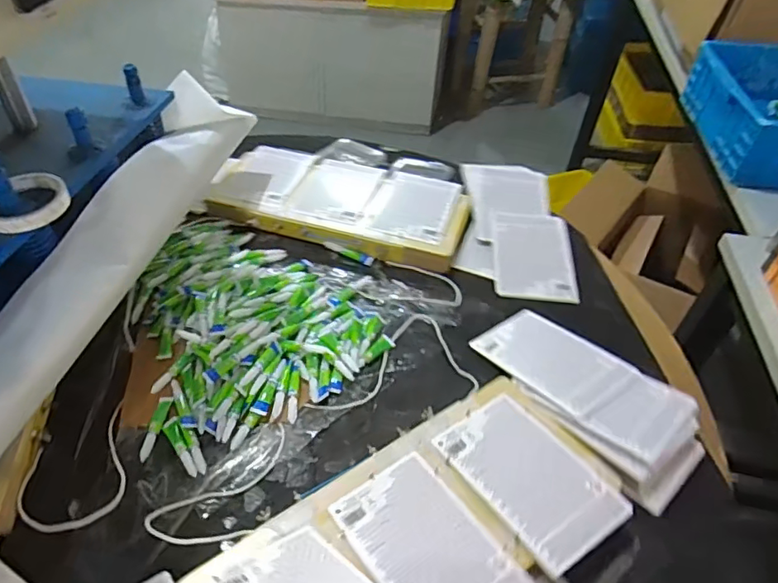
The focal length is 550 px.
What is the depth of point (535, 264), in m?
0.841
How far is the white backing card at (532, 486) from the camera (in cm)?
56.9
